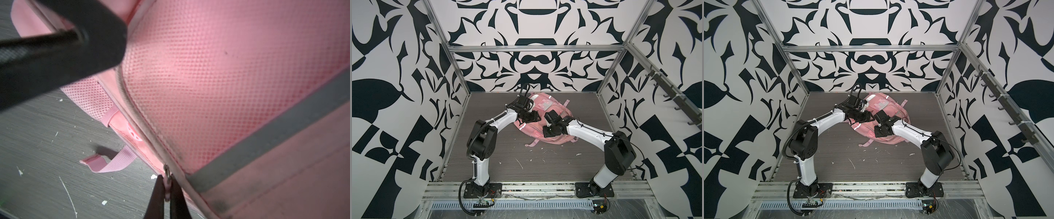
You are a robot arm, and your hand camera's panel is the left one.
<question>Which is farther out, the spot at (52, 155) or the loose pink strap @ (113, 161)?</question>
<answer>I'd go with the spot at (52, 155).</answer>
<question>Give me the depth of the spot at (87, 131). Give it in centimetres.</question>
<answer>Close to 20.0 cm.</answer>
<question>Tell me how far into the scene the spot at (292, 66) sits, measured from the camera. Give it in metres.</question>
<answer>Depth: 0.051 m.</answer>
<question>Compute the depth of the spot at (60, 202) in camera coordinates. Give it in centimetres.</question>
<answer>Approximately 23.3 cm.</answer>
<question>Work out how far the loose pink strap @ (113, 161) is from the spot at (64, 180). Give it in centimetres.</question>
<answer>I'd say 13.1 cm.</answer>
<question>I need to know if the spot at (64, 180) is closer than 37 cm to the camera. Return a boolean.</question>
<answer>True</answer>
